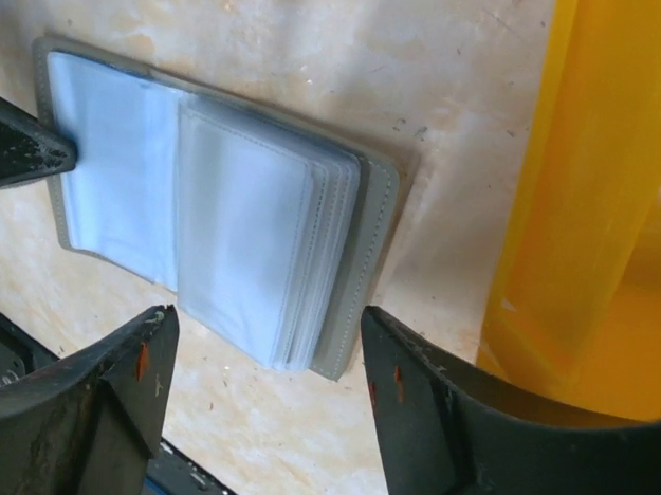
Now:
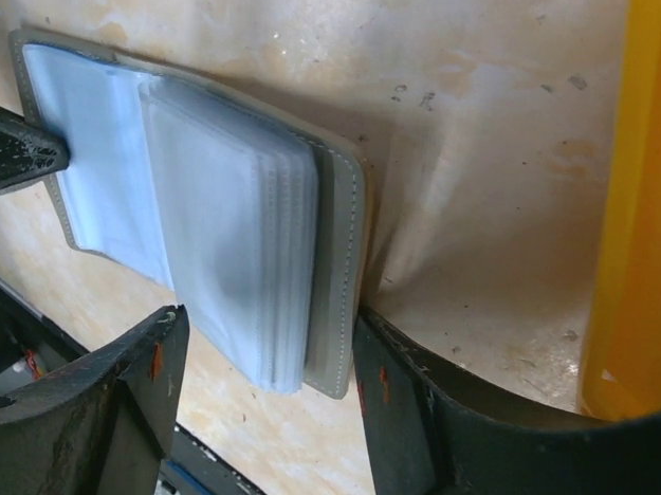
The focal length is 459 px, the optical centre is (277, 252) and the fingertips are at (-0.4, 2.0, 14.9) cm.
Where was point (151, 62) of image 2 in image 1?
[181, 79]
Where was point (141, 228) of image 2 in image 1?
[147, 231]
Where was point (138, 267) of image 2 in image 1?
[135, 266]
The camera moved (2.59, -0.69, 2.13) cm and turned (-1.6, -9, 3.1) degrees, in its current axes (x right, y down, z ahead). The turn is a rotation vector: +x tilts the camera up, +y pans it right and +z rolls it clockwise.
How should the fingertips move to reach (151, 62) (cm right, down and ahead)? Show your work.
In image 1: (181, 79)
Lens distortion: small
Corrected for the turn = (181, 79) rotated by (1.6, 9, -3.1) degrees = (244, 72)
Disparity in x = 244 - 151 = 93 px
Pixels from centre = 244 - 277 = -33 px
Depth = (focal length × move right - pixels from centre × move ahead) / disparity = (459 × 2.59 - (-33) × 2.13) / 93 = (1188.81 - (-70.29)) / 93 = 1259.1 / 93 = 13.5 cm
Right of the camera = (x - centre x) × depth / focal length = (151 - 277) × 13.5 / 459 = -3.7 cm
Down from the camera = (y - centre y) × depth / focal length = (62 - 252) × 13.5 / 459 = -5.6 cm
From the fingertips = (right, down, depth) - fingertips = (-3.7, -5.6, 13.5) - (-0.4, 2.0, 14.9) = (-3.3, -7.6, -1.4) cm
Between the fingers? no
